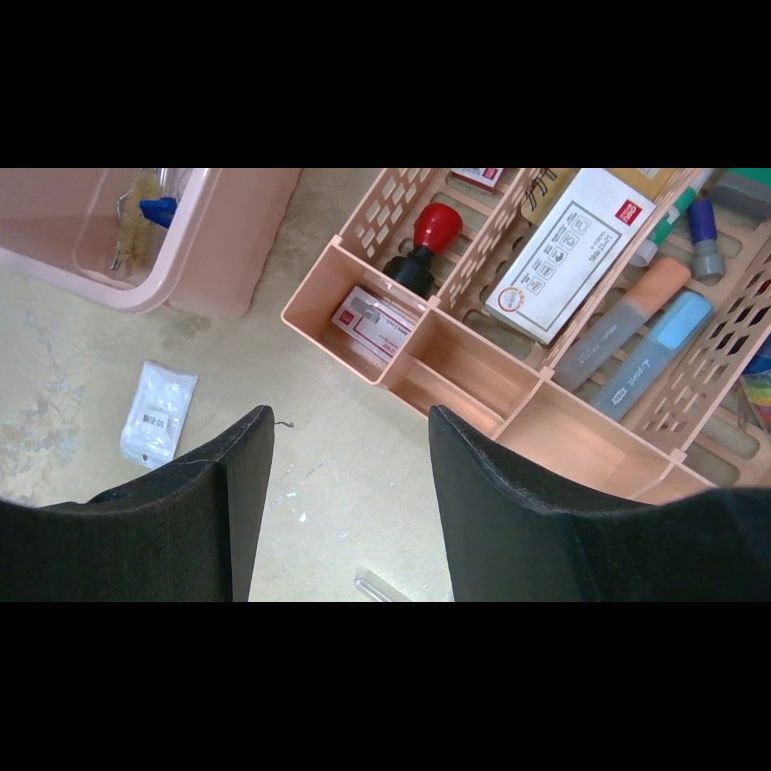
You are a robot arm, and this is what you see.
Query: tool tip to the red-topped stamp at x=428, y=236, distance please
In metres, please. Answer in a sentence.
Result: The Euclidean distance from the gripper fingertips to the red-topped stamp at x=428, y=236 is 0.229 meters.
